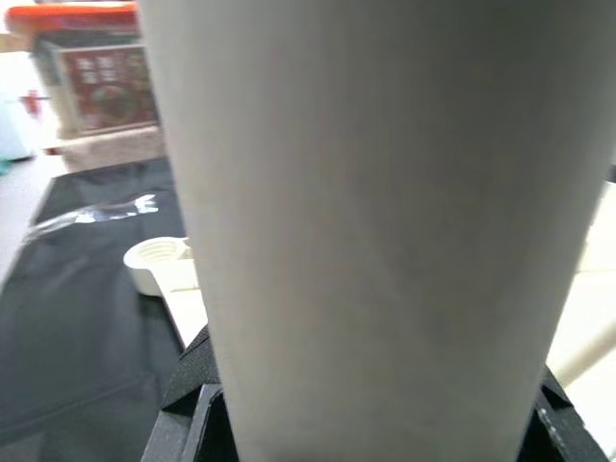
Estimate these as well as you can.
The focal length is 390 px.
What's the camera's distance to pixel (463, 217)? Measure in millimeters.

50

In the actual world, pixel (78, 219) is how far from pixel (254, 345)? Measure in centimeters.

52.8

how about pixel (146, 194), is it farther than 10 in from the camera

Yes

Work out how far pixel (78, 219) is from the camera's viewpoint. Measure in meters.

0.502

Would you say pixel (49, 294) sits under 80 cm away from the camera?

Yes

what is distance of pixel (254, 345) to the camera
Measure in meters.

0.061

